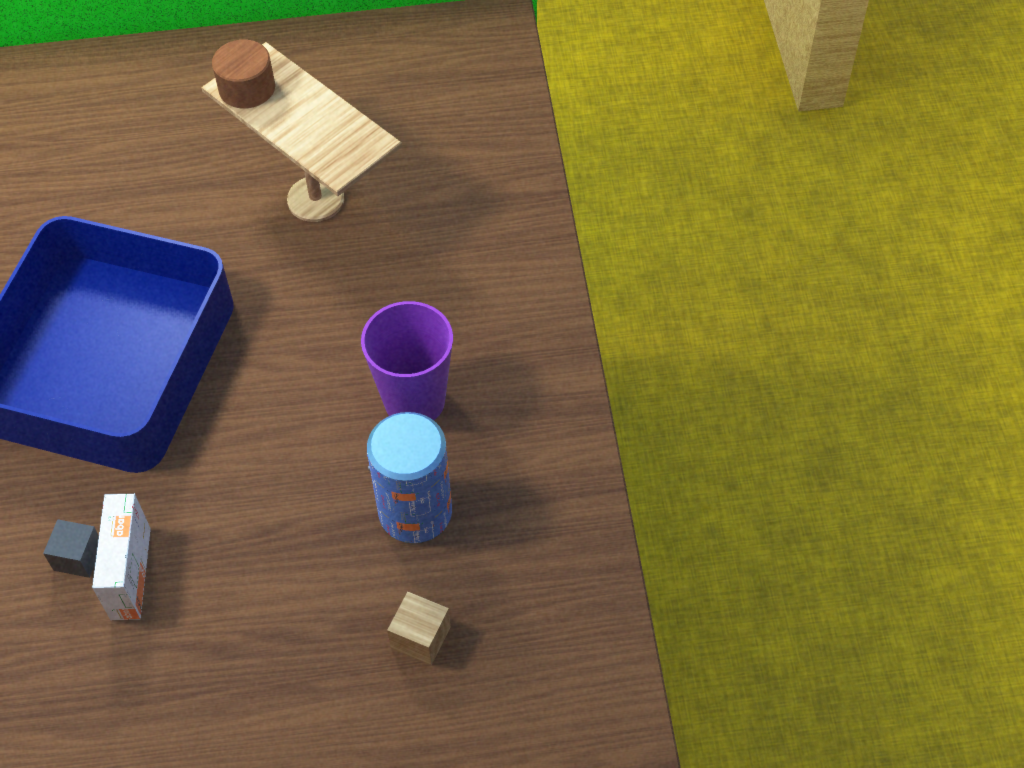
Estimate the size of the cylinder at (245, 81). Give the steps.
True size ~ 6.5 cm
Opposite edges: (235, 40), (252, 107)
Apparent size = sqrt((252 - 235)**2 + (107 - 40)**2) = 69 px
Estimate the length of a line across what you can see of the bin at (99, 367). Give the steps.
True size ~ 23.1 cm
Opposite edges: (76, 458), (135, 231)
Apparent size = sqrt((135 - 76)**2 + (458 - 231)**2) = 235 px
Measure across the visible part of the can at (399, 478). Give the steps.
True size ~ 6.4 cm
Opposite edges: (372, 481), (448, 473)
Apparent size = sqrt((448 - 372)**2 + (481 - 473)**2) = 76 px
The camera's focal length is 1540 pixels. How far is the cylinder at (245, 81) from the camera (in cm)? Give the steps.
Depth = focal length * true size / apparent size = 1540 * 6.5 / 69 = 145.1 cm
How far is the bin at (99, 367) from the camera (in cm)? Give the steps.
Depth = focal length * true size / apparent size = 1540 * 23.1 / 235 = 151.4 cm
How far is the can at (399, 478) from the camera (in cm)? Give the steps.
Depth = focal length * true size / apparent size = 1540 * 6.4 / 76 = 129.7 cm
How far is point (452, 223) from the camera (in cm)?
156.3
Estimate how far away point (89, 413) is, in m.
1.442
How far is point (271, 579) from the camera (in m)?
1.351
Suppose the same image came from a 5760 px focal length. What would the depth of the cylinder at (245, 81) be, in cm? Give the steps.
Depth = focal length * true size / apparent size = 5760 * 6.5 / 69 = 542.6 cm
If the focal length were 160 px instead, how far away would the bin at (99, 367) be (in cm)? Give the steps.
Depth = focal length * true size / apparent size = 160 * 23.1 / 235 = 15.7 cm
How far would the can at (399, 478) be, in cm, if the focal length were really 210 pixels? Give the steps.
Depth = focal length * true size / apparent size = 210 * 6.4 / 76 = 17.7 cm
